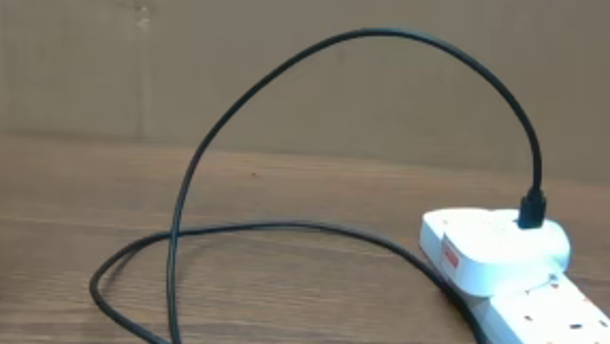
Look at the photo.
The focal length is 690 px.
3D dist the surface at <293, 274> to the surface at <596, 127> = 313 mm.
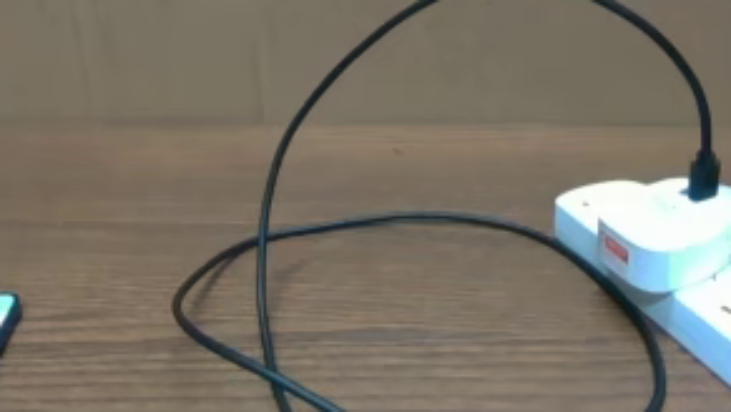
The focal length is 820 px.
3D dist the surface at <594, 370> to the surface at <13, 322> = 292 mm.
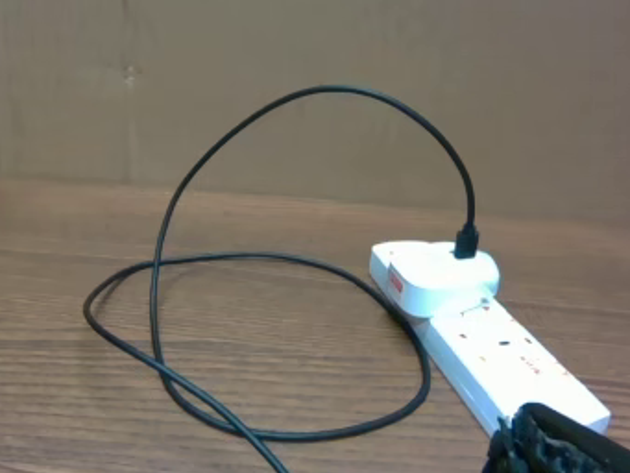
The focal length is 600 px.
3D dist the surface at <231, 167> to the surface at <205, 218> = 77 mm.
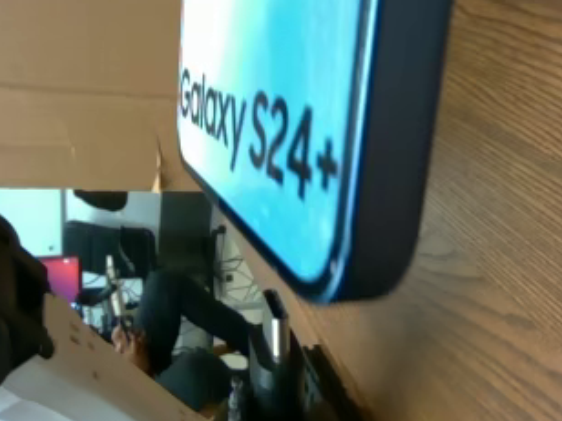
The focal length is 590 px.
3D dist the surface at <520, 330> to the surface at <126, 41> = 706 mm.
